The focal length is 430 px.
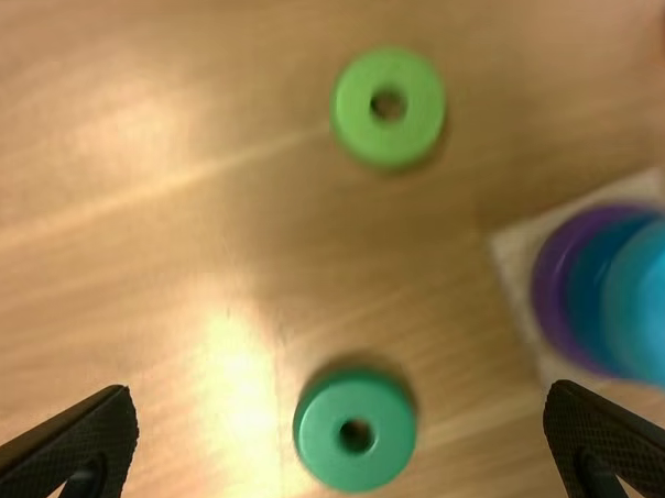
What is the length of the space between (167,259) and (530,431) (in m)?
0.201

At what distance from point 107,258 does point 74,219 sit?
0.025 meters

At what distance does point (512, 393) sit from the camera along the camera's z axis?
216mm

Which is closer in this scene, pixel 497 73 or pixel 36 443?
pixel 36 443

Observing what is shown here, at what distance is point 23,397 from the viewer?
0.210 meters

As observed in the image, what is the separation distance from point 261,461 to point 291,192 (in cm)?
13.5

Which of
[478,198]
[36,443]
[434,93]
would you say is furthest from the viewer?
[478,198]

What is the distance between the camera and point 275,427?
21.4cm

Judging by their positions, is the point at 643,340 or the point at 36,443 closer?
the point at 36,443

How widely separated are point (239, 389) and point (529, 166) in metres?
0.181

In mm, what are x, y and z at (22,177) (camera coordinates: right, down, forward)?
(-149, -34, 205)

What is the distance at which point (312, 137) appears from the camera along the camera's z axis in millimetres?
208

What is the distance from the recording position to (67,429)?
0.066 m

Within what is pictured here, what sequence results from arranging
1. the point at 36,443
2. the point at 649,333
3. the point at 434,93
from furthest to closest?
1. the point at 434,93
2. the point at 649,333
3. the point at 36,443

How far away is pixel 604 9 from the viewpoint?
0.209 meters

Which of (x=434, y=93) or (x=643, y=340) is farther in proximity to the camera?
(x=434, y=93)

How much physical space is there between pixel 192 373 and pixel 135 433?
0.441ft

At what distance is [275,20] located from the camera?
0.205 meters

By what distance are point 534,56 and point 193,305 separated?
206 mm

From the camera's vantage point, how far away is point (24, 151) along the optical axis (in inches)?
8.04

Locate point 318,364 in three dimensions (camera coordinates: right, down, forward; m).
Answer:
(-0.007, 0.057, 0.213)

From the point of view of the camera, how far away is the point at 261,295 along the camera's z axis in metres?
0.211

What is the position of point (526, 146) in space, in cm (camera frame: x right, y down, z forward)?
(9.6, -5.0, 21.1)
